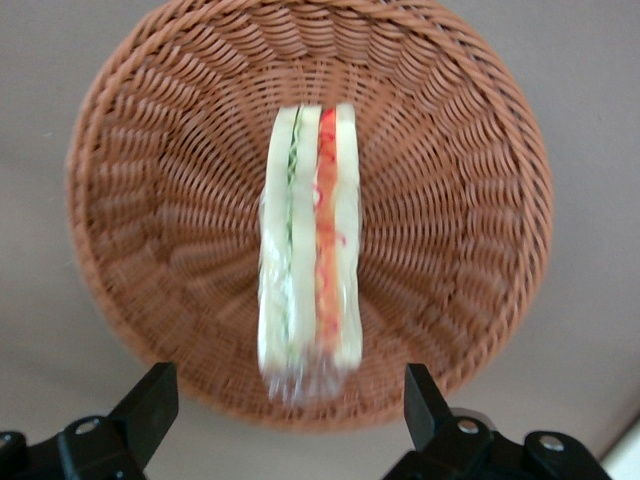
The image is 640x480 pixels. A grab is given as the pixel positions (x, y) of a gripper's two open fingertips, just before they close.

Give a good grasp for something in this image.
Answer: [[243, 249], [379, 243]]

